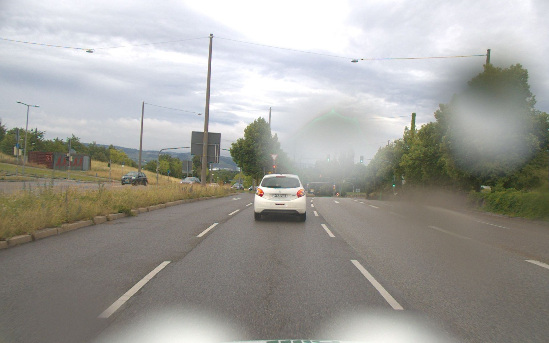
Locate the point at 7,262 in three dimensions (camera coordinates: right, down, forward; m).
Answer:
(-4.29, 1.42, 7.30)

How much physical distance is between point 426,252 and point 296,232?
3550 millimetres

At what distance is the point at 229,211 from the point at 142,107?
55.3 m

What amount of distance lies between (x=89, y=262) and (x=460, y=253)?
6720 millimetres

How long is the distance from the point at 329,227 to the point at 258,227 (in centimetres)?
228

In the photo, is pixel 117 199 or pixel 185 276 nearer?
pixel 185 276

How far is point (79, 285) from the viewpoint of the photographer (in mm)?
5972

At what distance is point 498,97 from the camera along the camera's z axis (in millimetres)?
30276

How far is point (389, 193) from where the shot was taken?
78.5 meters

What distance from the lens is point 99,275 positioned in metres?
6.55

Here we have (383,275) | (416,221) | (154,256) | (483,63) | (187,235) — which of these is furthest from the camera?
(483,63)

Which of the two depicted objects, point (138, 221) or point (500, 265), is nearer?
point (500, 265)

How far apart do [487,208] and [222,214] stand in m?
17.2

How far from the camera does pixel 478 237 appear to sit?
11.7m

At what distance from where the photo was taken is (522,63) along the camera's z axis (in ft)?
103

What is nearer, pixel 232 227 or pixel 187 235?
pixel 187 235

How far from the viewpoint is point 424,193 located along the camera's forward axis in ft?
143

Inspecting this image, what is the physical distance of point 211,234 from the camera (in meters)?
11.0

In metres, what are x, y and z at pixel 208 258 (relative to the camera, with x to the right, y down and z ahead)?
(-1.21, 1.46, 7.84)

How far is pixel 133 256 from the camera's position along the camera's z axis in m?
7.97

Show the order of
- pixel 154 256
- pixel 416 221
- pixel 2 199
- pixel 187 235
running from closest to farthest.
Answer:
1. pixel 154 256
2. pixel 187 235
3. pixel 2 199
4. pixel 416 221

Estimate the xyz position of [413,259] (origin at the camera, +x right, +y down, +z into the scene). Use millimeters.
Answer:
(2389, 1529, 8182)

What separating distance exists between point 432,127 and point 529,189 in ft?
55.8
